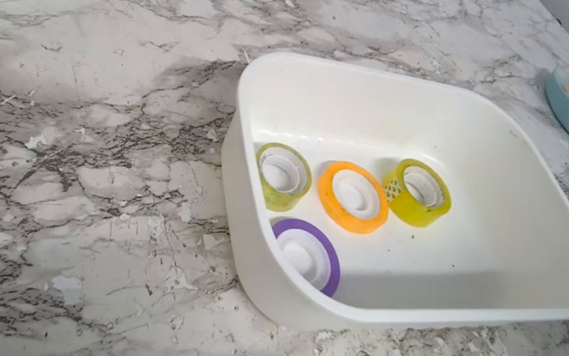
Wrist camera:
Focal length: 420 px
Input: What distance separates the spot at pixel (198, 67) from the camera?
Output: Somewhere near 32.6 cm.
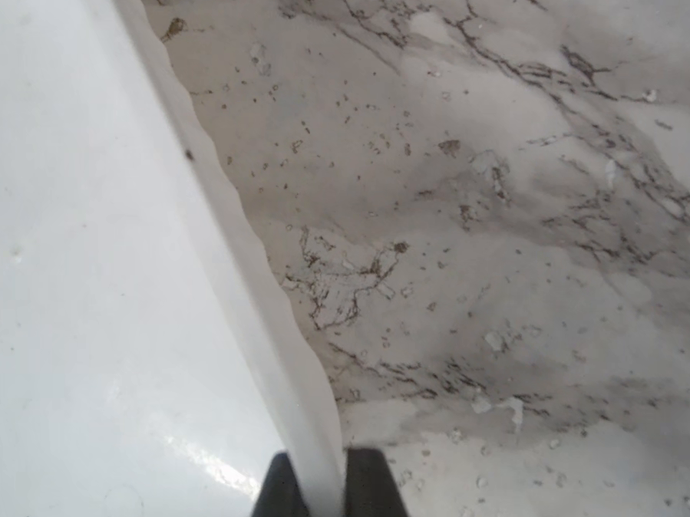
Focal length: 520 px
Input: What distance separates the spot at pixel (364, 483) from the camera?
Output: Somewhere near 8.8 cm.
